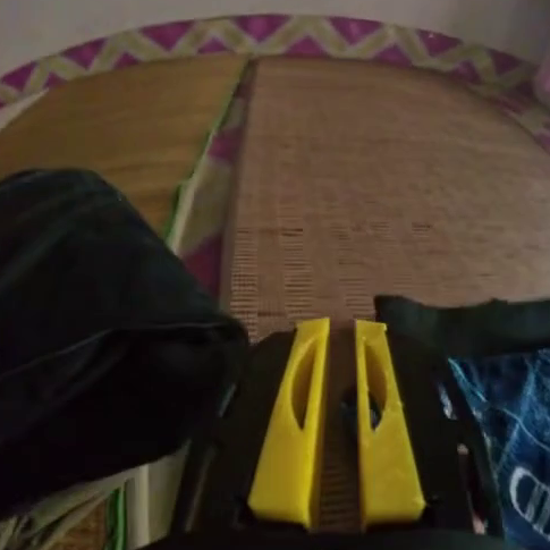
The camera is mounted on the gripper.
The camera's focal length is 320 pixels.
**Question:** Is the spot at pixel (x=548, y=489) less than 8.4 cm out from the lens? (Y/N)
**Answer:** N.

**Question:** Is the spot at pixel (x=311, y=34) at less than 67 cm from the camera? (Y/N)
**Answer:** N.

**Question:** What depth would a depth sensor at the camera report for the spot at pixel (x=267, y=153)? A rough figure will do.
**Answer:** 63 cm.

